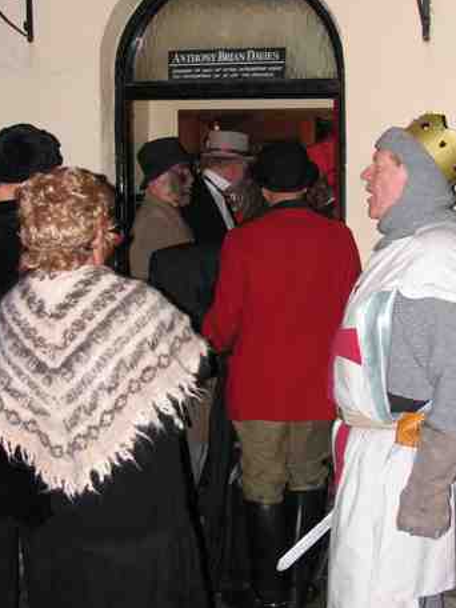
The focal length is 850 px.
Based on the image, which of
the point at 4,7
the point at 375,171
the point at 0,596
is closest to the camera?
the point at 375,171

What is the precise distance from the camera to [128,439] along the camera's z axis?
2.53m

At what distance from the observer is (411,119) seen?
4.14m

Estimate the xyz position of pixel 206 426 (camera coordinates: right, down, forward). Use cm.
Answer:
(-11, 59, 418)

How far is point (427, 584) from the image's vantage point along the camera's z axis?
284 centimetres

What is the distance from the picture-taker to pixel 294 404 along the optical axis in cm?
391

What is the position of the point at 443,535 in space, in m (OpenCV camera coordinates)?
(0.69, 0.74, 2.76)

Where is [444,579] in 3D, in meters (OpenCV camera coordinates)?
(0.72, 0.91, 2.88)

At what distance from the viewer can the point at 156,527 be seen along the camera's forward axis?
2.70 m

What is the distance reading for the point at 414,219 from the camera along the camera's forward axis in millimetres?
2851

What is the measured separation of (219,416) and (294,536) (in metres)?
0.67

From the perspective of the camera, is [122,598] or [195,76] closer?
[122,598]

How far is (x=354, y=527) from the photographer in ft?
9.39

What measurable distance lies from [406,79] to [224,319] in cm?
151

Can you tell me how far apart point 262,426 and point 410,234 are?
4.74 ft

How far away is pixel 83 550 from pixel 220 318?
1.43m

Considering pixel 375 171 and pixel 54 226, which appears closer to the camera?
pixel 54 226

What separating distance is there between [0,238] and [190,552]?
1.45 m

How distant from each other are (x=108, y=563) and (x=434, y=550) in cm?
106

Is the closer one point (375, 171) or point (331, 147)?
point (375, 171)

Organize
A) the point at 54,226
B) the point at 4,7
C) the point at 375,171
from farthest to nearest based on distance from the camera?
the point at 4,7
the point at 375,171
the point at 54,226

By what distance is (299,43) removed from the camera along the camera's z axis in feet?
15.2

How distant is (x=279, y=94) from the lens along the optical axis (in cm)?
463
